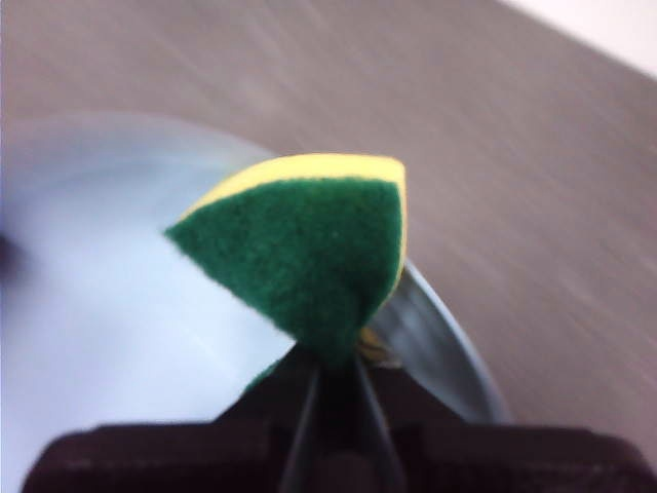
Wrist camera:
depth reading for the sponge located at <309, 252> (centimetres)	10.3
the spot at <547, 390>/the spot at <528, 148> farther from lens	spot at <528, 148>
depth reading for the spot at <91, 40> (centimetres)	45.8
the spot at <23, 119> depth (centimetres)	40.2
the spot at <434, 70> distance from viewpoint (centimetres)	51.3
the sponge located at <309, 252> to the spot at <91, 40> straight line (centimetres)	47.2
